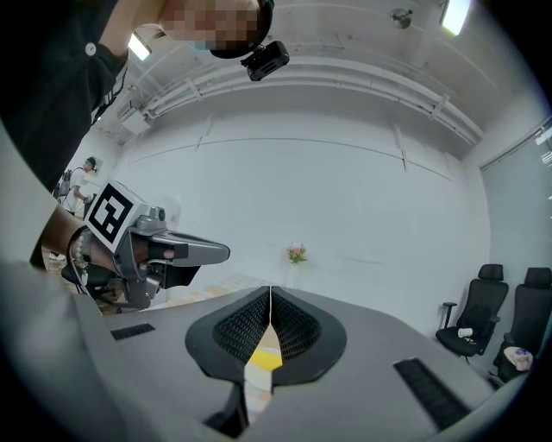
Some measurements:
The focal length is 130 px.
[request] nearer the camera? the spot at (338,268) or the spot at (254,129)
[reply] the spot at (338,268)
[request] camera to the spot at (282,187) distance pls
Use inches. A rough figure will do.
[reply] 43 in
[request] How far back from the lens is the spot at (230,282), in inches? A rough figure will do.
[reply] 31 in
[request] Would you say the spot at (343,273) or the spot at (250,145) is farther from the camera?
[reply] the spot at (250,145)
[request] What's the distance from my viewpoint to the spot at (198,111), in inches? A rough figure will do.
[reply] 61 in
